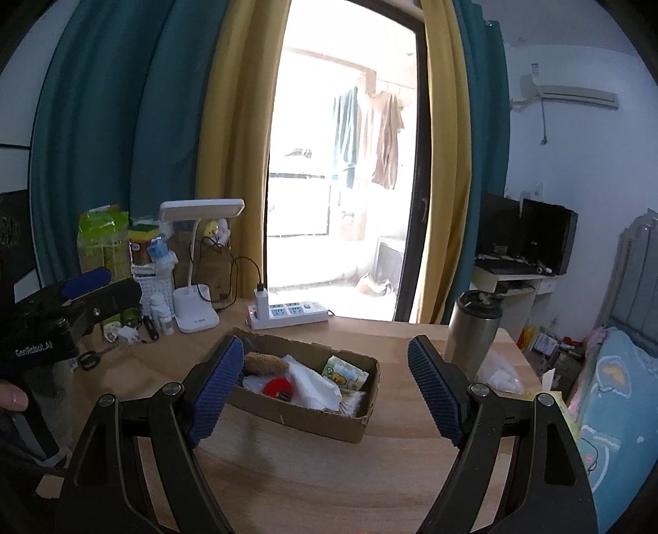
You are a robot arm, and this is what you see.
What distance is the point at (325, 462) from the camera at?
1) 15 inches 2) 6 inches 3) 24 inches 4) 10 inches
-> 4
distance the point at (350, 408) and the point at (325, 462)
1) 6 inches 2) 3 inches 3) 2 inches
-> 2
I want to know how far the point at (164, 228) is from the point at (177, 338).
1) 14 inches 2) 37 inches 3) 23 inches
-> 1
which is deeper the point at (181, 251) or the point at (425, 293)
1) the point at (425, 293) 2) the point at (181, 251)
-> 1
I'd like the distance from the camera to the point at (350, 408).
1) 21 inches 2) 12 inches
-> 2
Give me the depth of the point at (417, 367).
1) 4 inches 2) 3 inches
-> 1
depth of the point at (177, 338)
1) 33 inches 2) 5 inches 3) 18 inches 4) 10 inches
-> 3
